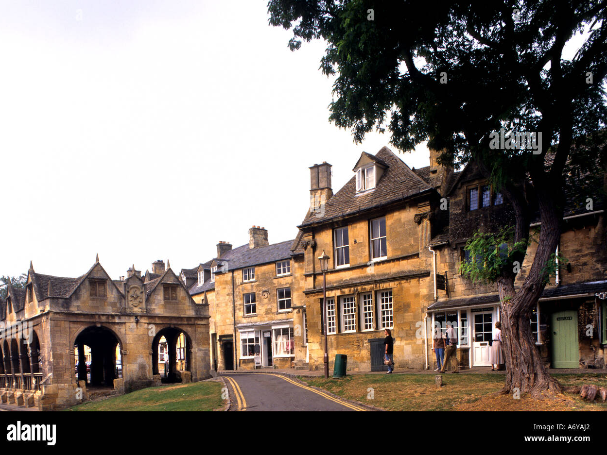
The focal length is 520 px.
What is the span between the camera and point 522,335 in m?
14.0

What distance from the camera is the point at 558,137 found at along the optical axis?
51.8 ft

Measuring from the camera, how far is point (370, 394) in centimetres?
1677

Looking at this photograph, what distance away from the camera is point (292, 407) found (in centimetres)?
1583

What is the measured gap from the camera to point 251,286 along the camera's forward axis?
45.0m

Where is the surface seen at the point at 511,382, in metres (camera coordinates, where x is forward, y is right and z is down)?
(13.83, 5.48, 4.11)

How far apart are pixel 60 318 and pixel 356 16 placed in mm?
24439

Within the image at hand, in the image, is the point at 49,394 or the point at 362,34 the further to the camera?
the point at 49,394

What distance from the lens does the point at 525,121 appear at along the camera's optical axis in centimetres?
1473

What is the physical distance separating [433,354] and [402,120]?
1165 centimetres

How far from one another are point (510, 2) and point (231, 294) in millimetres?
36242

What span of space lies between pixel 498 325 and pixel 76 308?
937 inches

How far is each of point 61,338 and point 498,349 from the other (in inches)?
929

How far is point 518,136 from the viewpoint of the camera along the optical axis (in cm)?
1452

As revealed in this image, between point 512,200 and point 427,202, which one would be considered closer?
point 512,200

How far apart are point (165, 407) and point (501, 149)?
14695 mm

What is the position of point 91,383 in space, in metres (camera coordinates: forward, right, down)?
(39.78, -16.27, 11.95)

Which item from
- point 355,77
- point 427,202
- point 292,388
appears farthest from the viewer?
point 427,202

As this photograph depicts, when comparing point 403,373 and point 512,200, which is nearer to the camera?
point 512,200

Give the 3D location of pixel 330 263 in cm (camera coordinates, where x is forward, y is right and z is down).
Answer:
(3016, 157, 211)

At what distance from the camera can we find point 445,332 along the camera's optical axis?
2344 centimetres

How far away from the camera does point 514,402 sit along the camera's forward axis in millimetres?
12974

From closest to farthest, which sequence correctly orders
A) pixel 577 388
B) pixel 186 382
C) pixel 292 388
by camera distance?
1. pixel 577 388
2. pixel 292 388
3. pixel 186 382
